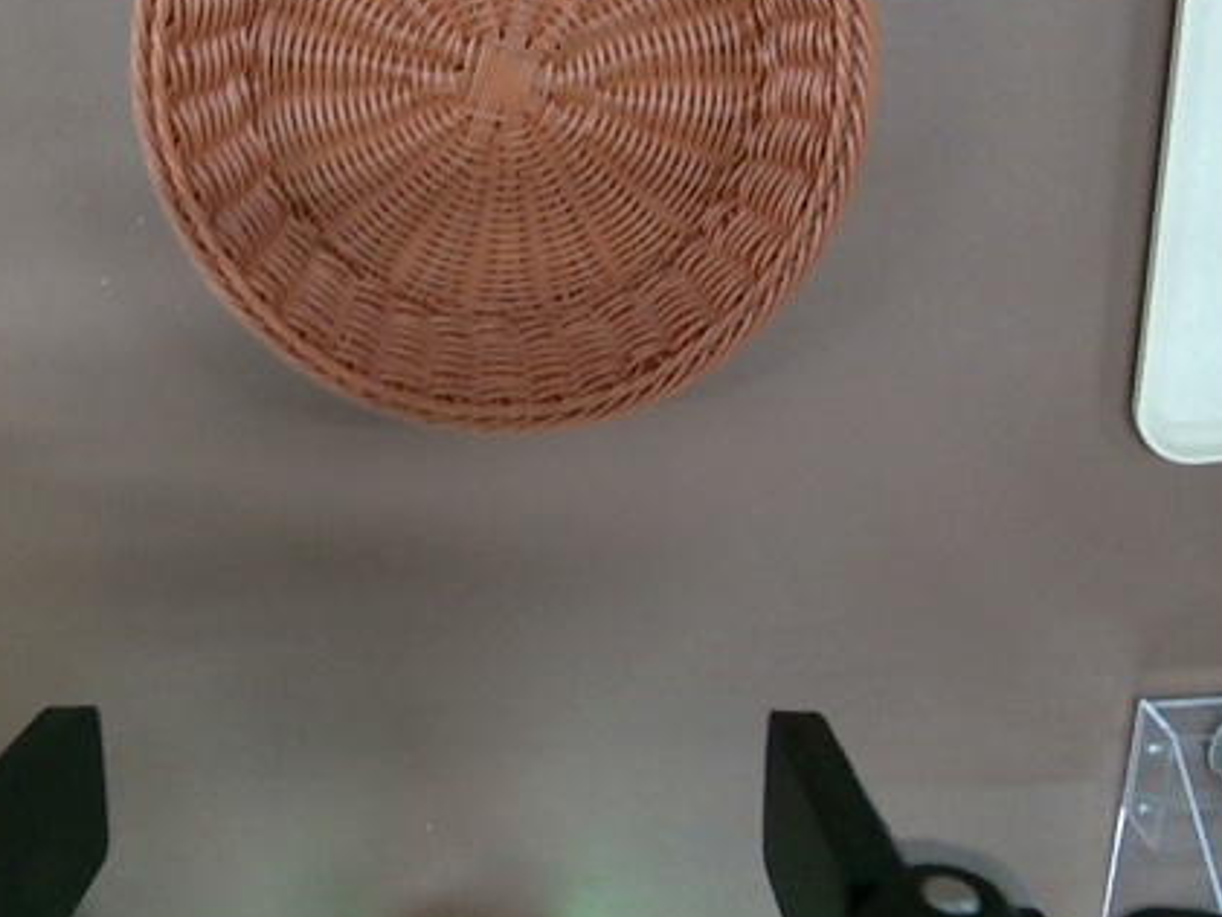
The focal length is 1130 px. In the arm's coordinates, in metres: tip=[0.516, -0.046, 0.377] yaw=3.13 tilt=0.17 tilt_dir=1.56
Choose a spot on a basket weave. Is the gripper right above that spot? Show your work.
Basket weave: pixel (503, 44)
Where the gripper would land: (493, 218)
Offset right in the image ≈ 0.005 m
Offset up in the image ≈ 0.075 m
Image right, in the arm's axes = (cos(yaw), sin(yaw)) = (cos(3.13), sin(3.13)) = (-1.000, 0.012)
Image up, in the arm's axes = (-sin(yaw), cos(yaw)) = (-0.012, -1.000)
Move = offset right × image right + offset up × image up = 0.005 × (-1.000, 0.012) + 0.075 × (-0.012, -1.000) = (-0.006, -0.075) m
Target = tip + move = (0.516, -0.046) + (-0.006, -0.075) = (0.510, -0.121) m
Length of the move = √((-0.006)² + (-0.075)²) = 0.075 m
Lined up (within 0.02 m)? 0.075 ≥ 0.02, so no
